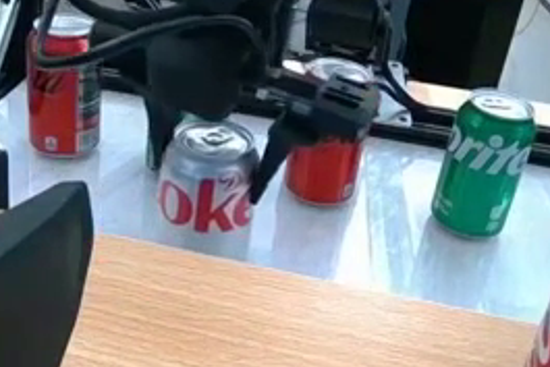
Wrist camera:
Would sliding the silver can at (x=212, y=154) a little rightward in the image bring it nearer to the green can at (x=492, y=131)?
yes
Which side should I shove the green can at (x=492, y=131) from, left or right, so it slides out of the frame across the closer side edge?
left
